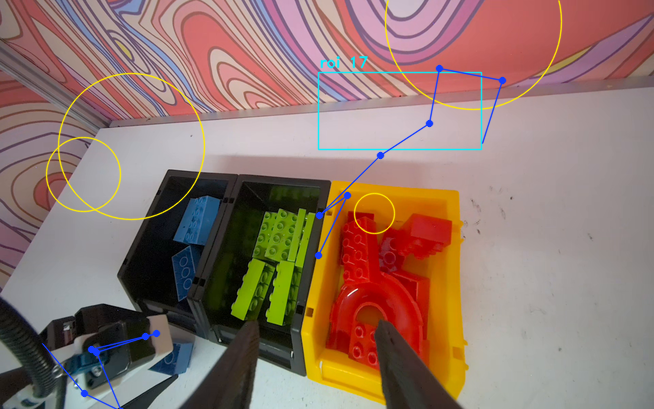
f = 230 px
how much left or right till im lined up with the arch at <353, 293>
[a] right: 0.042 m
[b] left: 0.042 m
[a] right: 0.042 m
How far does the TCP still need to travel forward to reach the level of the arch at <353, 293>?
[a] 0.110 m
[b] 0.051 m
[a] 0.110 m
